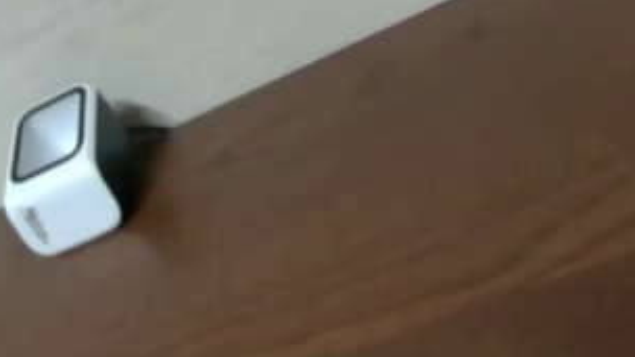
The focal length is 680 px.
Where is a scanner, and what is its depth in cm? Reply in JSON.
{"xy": [67, 170], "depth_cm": 51.0}
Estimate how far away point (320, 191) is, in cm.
44.3
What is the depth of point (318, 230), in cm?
41.1
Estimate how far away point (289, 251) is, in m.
0.408
